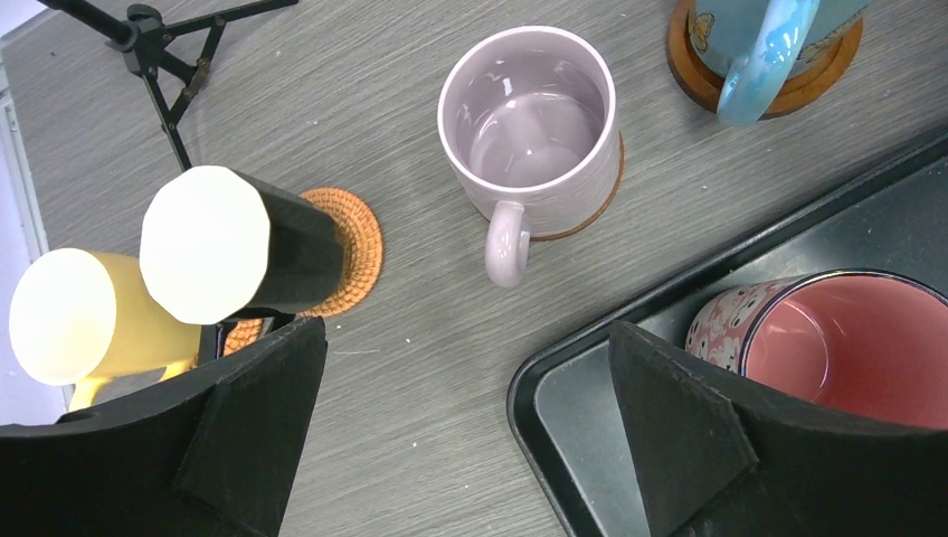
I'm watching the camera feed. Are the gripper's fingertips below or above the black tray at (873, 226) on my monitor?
Below

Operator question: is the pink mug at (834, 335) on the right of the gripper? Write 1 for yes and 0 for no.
1

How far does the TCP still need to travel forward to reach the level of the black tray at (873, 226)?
Approximately 122 mm

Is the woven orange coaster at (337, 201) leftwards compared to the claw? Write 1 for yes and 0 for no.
1

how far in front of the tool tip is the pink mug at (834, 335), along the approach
Approximately 61 mm

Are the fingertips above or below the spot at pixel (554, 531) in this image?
Above

